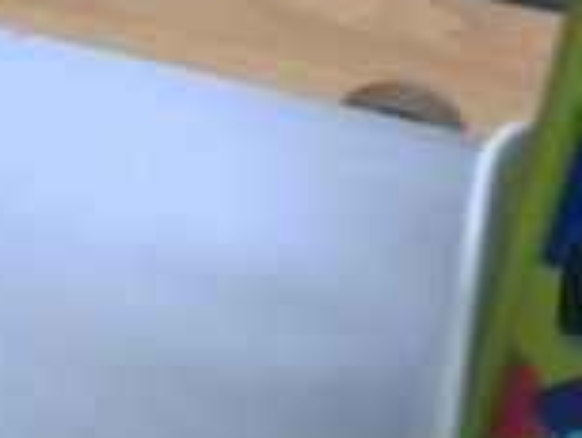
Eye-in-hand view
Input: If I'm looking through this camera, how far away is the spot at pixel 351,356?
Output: approximately 25.0 cm
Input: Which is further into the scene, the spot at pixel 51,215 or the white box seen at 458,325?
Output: the spot at pixel 51,215
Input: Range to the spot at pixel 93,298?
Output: approximately 25.4 cm
